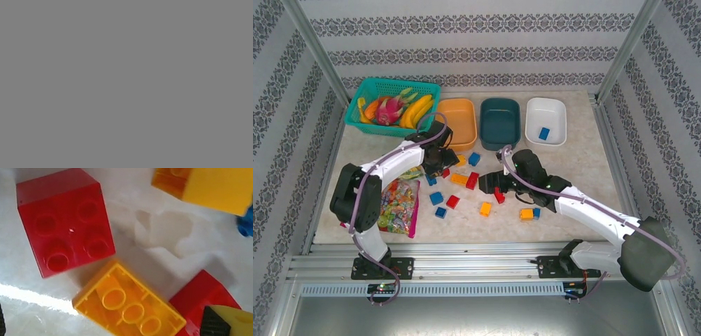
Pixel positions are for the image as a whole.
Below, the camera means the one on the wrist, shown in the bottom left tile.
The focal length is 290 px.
What vertical jog, in the gripper's own frame, puts the fingertips in line with the yellow cube at 221,171 in m?
Aligning the fingers with the yellow cube at 221,171, as seen in the wrist camera, takes a vertical move of 0.033m up.

the move, not forward, that aims the claw at the square red brick at 63,221 in m?
In the wrist camera view, aligning the jaws with the square red brick at 63,221 takes a move of 0.015m left and 0.023m up.

Distance of the flat yellow brick at 126,309 from the gripper fingertips in m?
The separation between the fingertips and the flat yellow brick at 126,309 measures 0.065m.

What distance along the pointing axis separates the jaws from the square red brick at 63,221 in m?
Projected onto the approach axis, the distance from the fingertips to the square red brick at 63,221 comes to 0.025m.

Find the left/right offset of the yellow cube at 221,171 relative to the tips of the gripper. In m, please.
The left/right gap between the gripper fingers and the yellow cube at 221,171 measures 0.053m right.

What depth would a depth sensor at the camera report for the yellow cube at 221,171 in m?
The image puts the yellow cube at 221,171 at a depth of 0.128m.

